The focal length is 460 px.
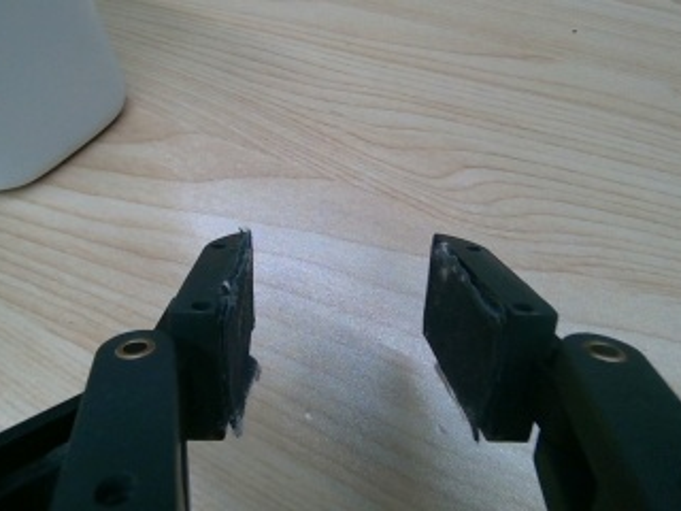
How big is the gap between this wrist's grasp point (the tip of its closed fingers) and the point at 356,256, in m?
0.031

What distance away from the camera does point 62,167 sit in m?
0.159

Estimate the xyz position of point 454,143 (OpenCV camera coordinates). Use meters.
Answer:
(0.040, -0.040, 0.167)

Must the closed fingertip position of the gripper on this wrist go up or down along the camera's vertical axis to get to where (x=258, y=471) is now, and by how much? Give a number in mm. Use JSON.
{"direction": "down", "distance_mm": 46}

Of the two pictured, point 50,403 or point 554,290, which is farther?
point 554,290

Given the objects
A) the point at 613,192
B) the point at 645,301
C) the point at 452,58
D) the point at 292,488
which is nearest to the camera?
the point at 292,488

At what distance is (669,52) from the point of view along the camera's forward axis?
0.196 meters

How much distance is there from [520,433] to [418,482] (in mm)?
41

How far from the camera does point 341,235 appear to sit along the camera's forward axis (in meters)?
0.146

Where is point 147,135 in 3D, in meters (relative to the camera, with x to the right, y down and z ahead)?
(-0.072, -0.045, 0.168)

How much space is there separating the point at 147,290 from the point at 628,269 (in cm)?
14.3

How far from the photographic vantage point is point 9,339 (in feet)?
0.413

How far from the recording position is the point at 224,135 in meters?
0.169

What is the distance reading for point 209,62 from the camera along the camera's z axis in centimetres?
19.1

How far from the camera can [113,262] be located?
0.140m

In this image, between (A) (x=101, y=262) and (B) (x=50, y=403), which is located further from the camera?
(A) (x=101, y=262)

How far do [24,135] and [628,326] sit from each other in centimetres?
18.9

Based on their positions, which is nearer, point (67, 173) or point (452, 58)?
point (67, 173)

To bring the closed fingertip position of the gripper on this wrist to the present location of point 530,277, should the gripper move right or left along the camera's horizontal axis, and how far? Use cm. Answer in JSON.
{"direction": "right", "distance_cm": 5.6}

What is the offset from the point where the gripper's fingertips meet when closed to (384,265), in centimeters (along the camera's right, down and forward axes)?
(1.3, -0.4, 2.8)

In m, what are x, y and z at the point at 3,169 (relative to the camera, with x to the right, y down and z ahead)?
(-0.109, -0.028, 0.141)

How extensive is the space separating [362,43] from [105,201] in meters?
0.124

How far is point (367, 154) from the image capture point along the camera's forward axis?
164 millimetres

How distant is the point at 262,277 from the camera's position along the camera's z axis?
138 mm

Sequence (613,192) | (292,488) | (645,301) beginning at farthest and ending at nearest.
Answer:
(613,192) > (645,301) > (292,488)

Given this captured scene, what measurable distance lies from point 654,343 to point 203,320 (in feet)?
0.399
